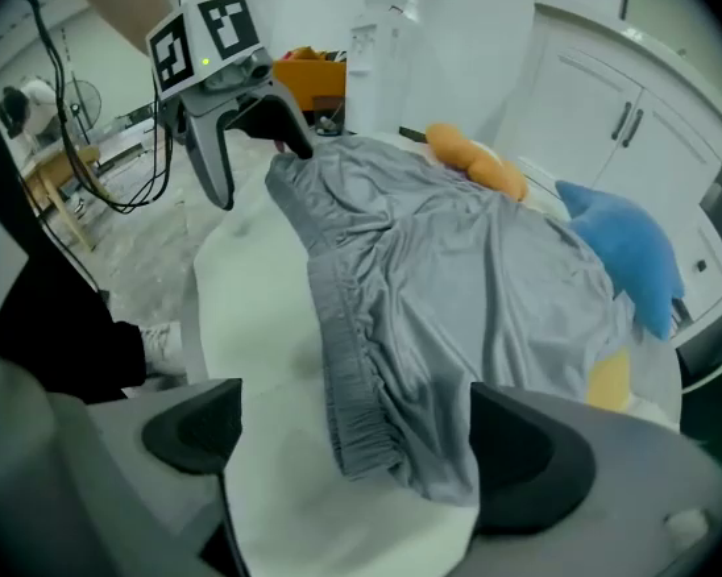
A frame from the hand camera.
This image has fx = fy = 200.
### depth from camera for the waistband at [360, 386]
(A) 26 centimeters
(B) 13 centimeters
(B) 13 centimeters

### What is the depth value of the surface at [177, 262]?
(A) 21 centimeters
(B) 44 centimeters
(B) 44 centimeters

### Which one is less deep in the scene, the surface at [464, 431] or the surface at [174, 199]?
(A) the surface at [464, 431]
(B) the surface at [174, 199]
(A) the surface at [464, 431]

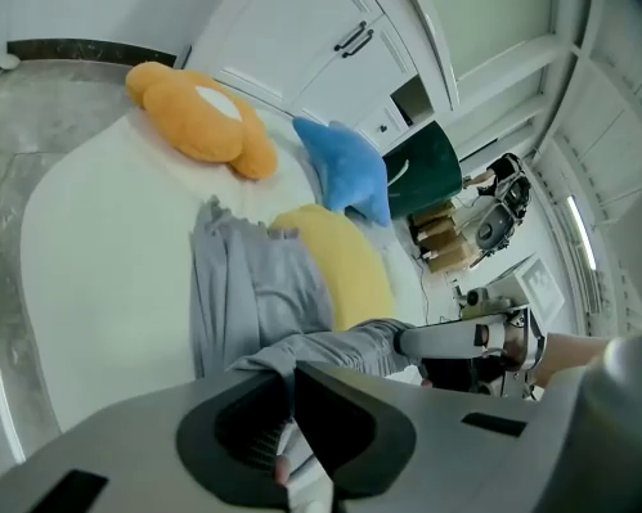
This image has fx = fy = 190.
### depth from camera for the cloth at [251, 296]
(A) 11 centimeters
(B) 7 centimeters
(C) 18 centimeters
(C) 18 centimeters

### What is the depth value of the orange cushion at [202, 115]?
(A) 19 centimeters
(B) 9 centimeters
(A) 19 centimeters

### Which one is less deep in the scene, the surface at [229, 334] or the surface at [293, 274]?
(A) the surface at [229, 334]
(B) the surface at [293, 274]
(A) the surface at [229, 334]

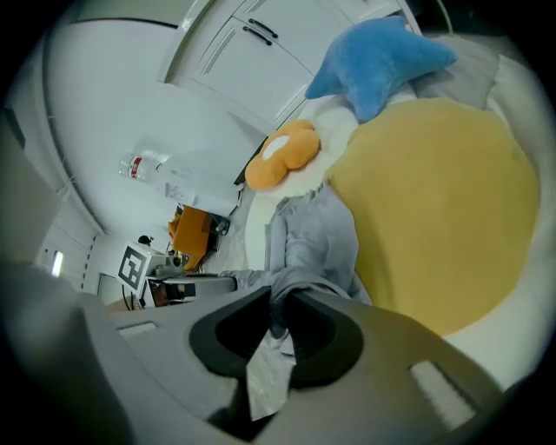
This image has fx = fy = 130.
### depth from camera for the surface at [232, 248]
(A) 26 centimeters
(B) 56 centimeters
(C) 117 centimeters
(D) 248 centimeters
(C) 117 centimeters

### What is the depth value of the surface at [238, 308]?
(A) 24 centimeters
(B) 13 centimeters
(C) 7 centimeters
(C) 7 centimeters

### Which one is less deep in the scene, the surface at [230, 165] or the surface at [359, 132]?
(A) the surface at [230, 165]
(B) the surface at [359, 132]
(B) the surface at [359, 132]

